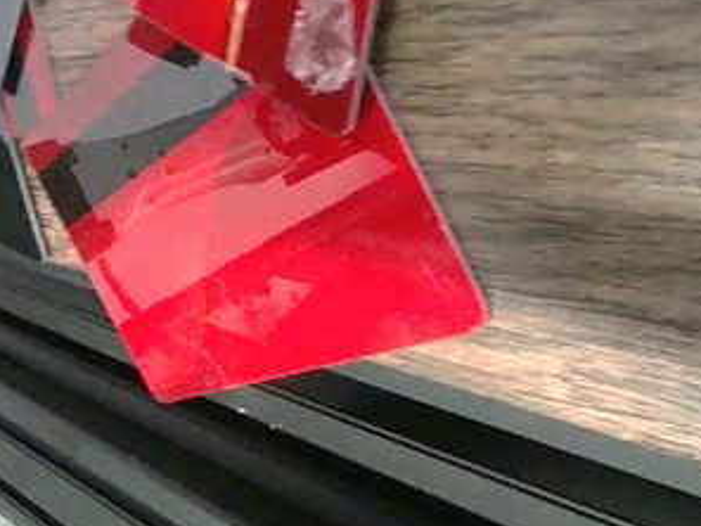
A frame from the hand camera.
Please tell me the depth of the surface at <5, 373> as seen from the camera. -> About 23.7 cm
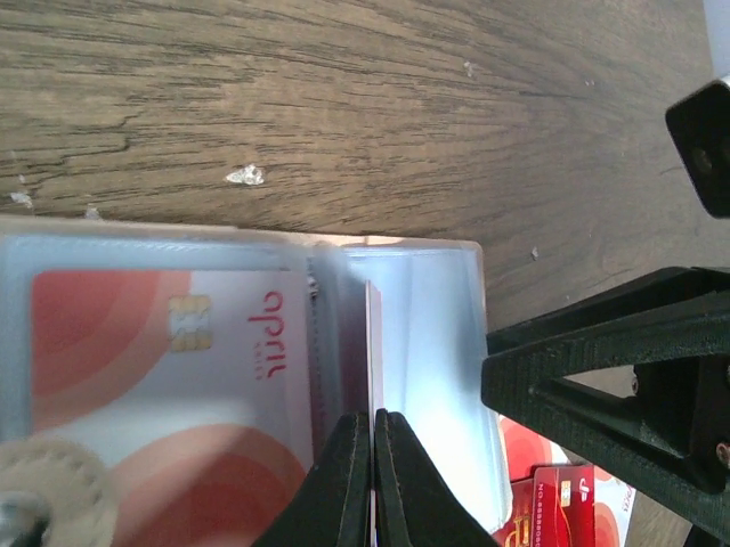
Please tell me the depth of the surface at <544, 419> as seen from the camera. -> About 13.1 cm
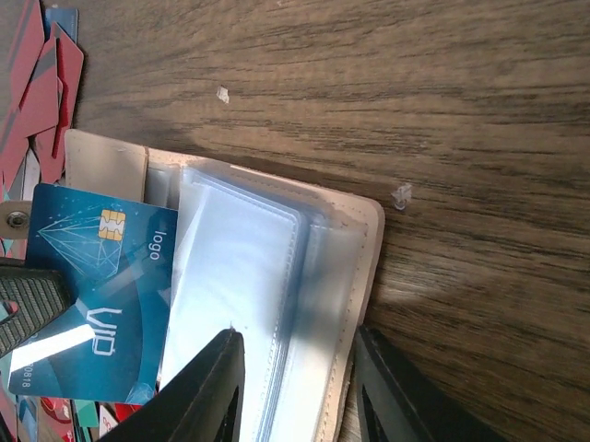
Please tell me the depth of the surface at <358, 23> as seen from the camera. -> About 9.3 cm
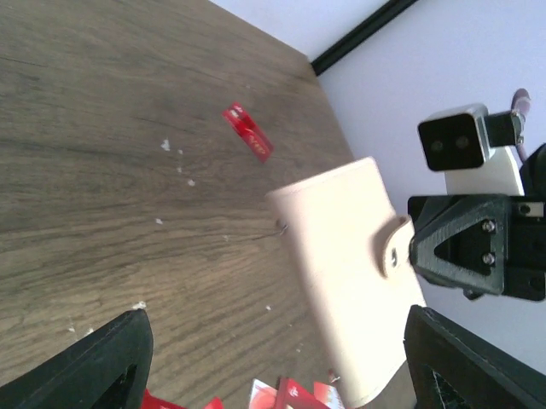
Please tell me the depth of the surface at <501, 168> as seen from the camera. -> About 23.6 cm
